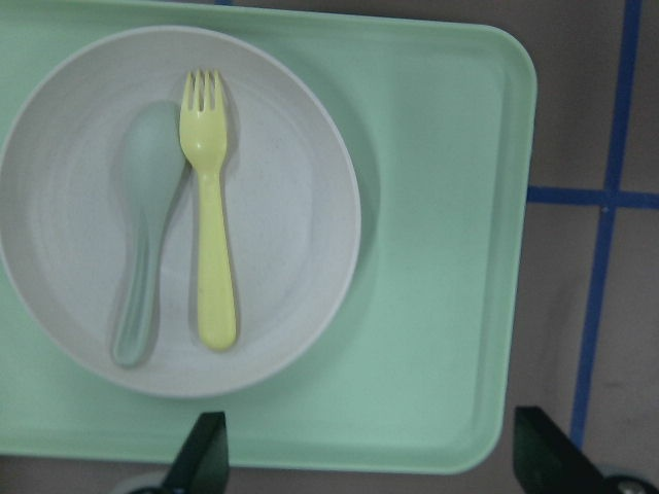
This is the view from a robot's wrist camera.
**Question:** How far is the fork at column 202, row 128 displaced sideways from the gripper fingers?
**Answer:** Should be 82 mm left.

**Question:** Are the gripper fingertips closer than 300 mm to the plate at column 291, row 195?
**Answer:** yes

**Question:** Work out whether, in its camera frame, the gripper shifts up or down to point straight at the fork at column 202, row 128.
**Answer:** That's a move up.

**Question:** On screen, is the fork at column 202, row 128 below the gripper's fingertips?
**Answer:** No.

